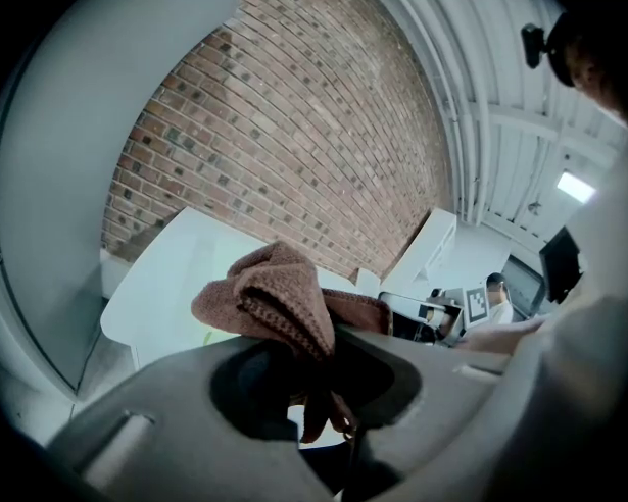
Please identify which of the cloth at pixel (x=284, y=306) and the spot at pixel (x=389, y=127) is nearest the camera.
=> The cloth at pixel (x=284, y=306)
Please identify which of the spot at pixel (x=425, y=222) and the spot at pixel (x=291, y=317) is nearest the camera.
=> The spot at pixel (x=291, y=317)
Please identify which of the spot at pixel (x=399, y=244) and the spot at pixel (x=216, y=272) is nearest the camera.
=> The spot at pixel (x=216, y=272)
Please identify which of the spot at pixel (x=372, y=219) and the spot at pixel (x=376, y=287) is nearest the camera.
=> The spot at pixel (x=372, y=219)
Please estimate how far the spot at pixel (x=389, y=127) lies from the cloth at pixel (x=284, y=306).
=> 121.1 cm
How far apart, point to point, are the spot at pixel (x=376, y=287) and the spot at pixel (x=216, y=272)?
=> 148.5 cm
